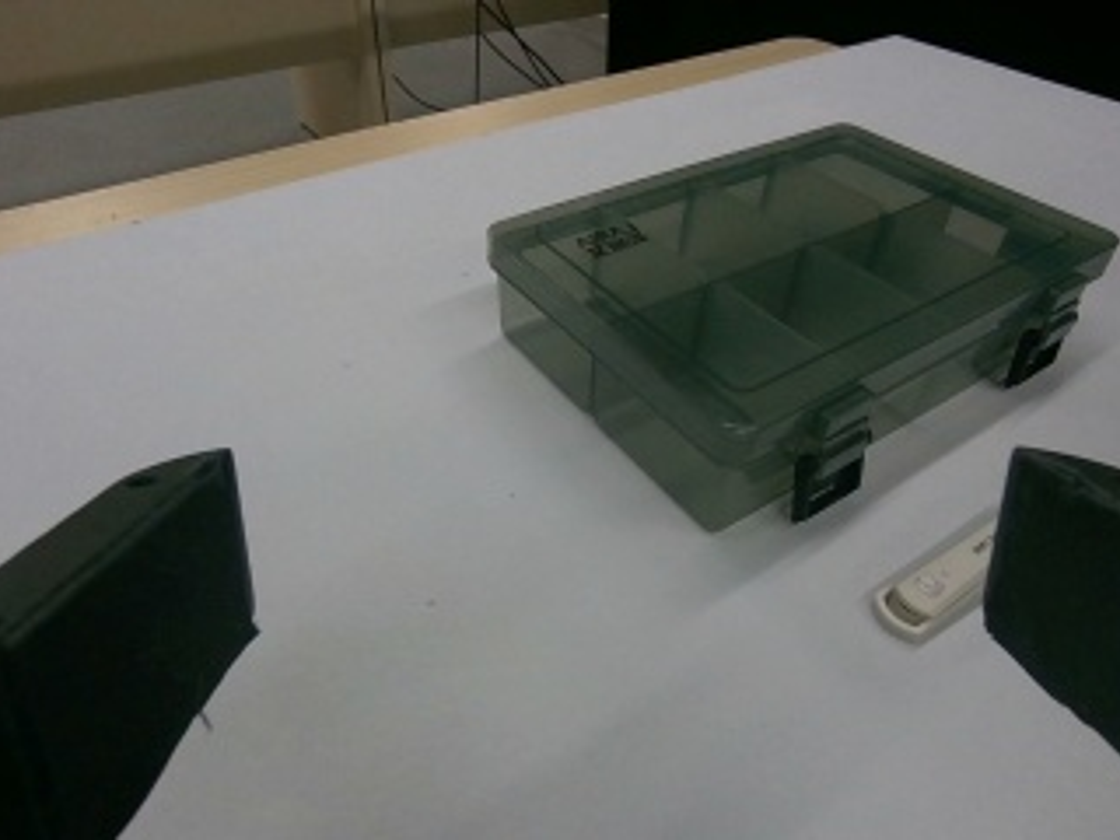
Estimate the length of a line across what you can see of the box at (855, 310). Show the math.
Physical size ≈ 21.5 cm
Endpoints: (568, 393), (1113, 237)
Apparent size = √((1113 − 568)² + (393 − 237)²) = 567 px
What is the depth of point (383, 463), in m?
0.251
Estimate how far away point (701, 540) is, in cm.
23.1
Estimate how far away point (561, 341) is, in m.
0.265
